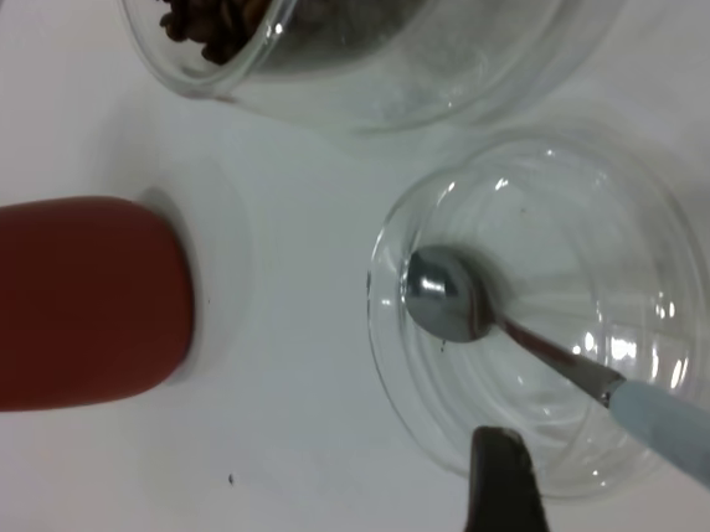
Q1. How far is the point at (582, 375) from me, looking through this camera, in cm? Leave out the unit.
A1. 17.5

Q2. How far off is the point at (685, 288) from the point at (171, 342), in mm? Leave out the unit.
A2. 234

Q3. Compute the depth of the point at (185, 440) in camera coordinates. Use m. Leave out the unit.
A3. 0.362

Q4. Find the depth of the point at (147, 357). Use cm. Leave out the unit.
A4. 32.9

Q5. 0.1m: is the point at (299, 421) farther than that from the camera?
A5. Yes

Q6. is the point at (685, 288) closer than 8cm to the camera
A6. No

